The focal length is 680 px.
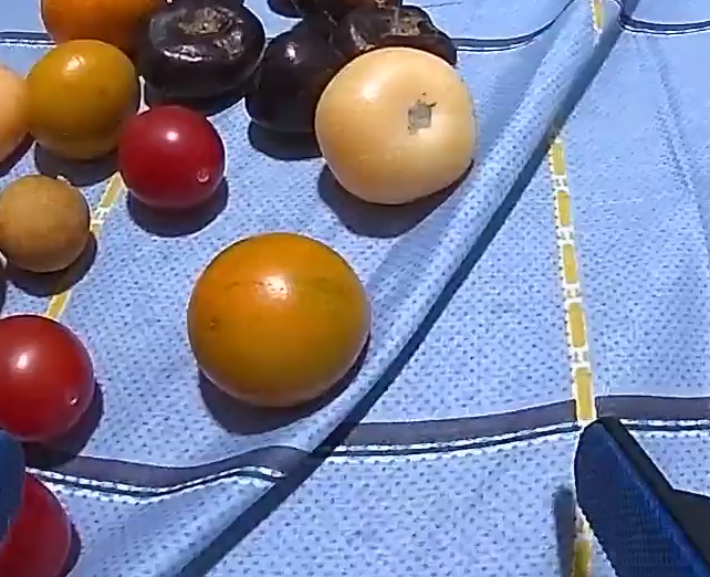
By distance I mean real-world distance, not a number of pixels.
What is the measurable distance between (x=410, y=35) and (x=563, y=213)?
0.073m

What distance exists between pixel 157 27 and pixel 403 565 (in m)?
0.178

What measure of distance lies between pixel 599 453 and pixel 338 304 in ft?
0.191

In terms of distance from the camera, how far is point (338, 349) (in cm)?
13.6

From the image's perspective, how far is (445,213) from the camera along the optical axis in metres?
0.176

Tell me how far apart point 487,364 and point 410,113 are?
6.4 centimetres

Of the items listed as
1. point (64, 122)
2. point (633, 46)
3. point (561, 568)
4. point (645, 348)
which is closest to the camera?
point (561, 568)

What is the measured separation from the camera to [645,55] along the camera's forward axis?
22.5 centimetres

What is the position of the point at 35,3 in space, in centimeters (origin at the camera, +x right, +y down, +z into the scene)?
(-14.1, -12.5, 25.9)

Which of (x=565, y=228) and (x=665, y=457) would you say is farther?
(x=565, y=228)

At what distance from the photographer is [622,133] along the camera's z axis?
20.2 centimetres

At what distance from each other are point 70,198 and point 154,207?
23 mm

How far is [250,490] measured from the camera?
0.130 metres

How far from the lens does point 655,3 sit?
247mm

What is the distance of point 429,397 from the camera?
0.154 meters

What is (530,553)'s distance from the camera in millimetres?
129

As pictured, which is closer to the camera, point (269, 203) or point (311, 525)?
point (311, 525)

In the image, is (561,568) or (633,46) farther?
(633,46)

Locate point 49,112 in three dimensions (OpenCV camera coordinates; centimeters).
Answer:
(-8.9, -5.1, 17.9)

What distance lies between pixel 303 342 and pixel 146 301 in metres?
0.060

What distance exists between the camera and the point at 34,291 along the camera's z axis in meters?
0.173

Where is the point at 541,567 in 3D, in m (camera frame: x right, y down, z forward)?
(0.038, 0.057, 0.127)

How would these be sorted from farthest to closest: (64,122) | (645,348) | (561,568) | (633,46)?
(633,46) > (64,122) > (645,348) > (561,568)
